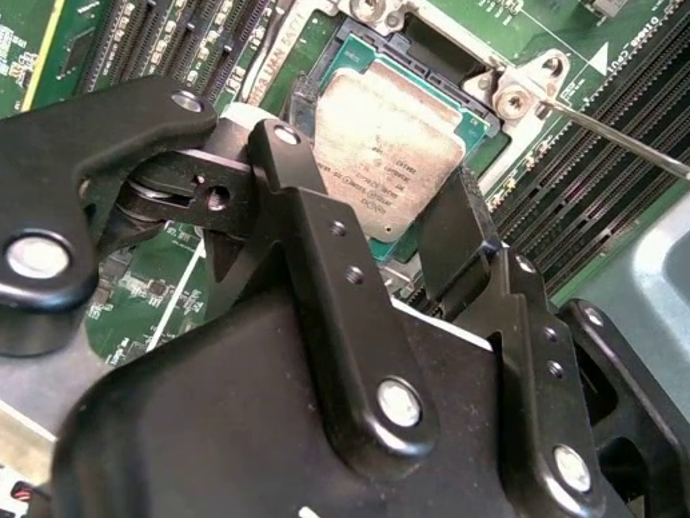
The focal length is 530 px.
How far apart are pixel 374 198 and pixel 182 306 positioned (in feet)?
0.27

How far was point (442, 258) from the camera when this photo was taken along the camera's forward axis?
144 millimetres

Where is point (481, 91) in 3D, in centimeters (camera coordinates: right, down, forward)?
(3.7, -4.5, 14.2)

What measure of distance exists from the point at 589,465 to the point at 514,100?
98 millimetres

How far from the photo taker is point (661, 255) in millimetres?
169

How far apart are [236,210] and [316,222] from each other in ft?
0.10

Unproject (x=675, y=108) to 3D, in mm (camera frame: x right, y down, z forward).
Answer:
(94, -42, 147)

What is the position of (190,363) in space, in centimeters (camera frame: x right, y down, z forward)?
(-1.9, 1.3, 6.4)

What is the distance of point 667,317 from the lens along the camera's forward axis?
155 millimetres

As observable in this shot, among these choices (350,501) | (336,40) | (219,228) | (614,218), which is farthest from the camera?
(614,218)

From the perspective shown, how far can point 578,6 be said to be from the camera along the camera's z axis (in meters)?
0.13

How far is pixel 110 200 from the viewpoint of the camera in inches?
3.53

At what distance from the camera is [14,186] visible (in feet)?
0.22

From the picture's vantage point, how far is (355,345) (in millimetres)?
71

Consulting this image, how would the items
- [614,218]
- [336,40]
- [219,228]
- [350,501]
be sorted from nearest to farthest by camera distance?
1. [350,501]
2. [219,228]
3. [336,40]
4. [614,218]

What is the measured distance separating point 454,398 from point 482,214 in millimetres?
68

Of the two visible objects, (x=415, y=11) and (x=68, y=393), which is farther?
(x=415, y=11)

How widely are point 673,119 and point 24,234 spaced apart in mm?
162

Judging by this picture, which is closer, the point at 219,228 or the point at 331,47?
the point at 219,228

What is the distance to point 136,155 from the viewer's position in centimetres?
9.0

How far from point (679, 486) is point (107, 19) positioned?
0.15 metres

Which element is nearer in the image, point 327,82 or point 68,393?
point 68,393

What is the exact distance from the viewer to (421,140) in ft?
0.47
